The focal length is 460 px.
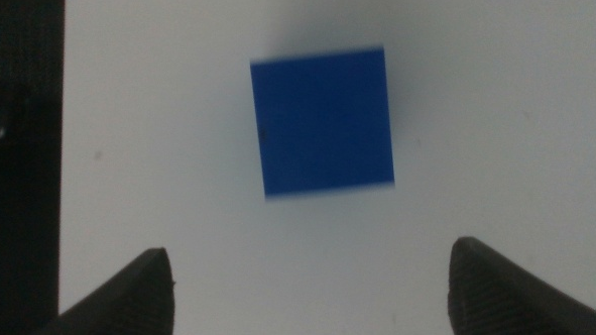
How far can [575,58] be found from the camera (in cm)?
21.9

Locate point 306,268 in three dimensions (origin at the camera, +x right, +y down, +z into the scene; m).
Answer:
(0.004, 0.051, 0.230)

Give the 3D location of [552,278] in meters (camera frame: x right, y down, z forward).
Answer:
(0.127, 0.056, 0.230)

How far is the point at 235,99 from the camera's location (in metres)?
0.221

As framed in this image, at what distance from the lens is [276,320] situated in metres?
0.233

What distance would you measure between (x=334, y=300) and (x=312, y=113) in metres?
0.108

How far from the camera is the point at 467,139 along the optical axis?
22.3 cm

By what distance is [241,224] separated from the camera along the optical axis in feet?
0.748

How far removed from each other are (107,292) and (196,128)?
0.447 feet

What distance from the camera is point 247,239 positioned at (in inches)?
9.01

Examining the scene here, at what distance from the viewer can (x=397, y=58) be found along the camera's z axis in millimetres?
219

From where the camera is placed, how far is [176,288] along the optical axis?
0.232m

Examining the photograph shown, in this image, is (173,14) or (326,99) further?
(173,14)

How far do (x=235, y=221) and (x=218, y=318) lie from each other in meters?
0.051

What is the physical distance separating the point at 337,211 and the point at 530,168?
0.318 ft

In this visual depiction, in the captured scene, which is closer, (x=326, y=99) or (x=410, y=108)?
(x=326, y=99)

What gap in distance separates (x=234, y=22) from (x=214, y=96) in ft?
0.118

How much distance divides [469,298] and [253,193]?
136 millimetres

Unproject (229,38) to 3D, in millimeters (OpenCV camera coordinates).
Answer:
(-33, -61, 217)

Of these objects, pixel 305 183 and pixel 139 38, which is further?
pixel 139 38

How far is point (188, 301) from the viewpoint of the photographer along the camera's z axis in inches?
9.14
